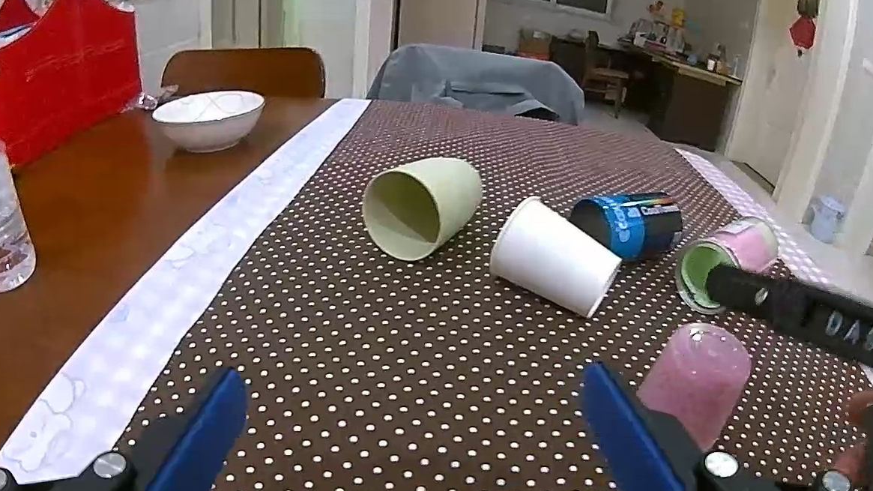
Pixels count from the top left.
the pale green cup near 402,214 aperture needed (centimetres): 11.0
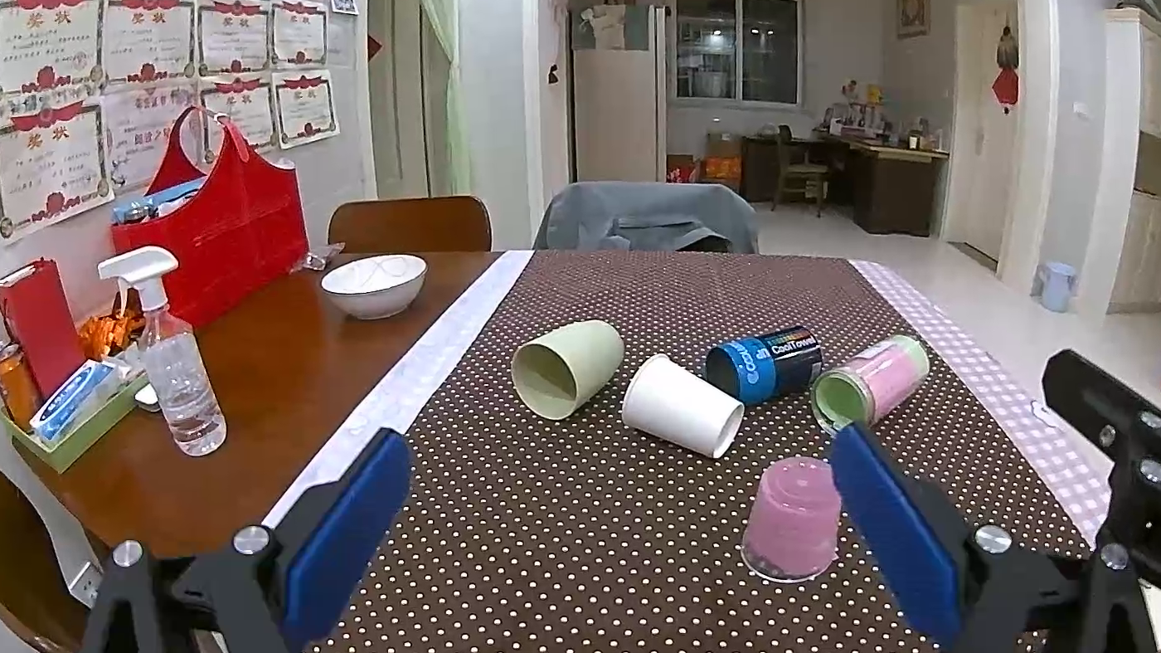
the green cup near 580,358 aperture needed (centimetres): 7.2
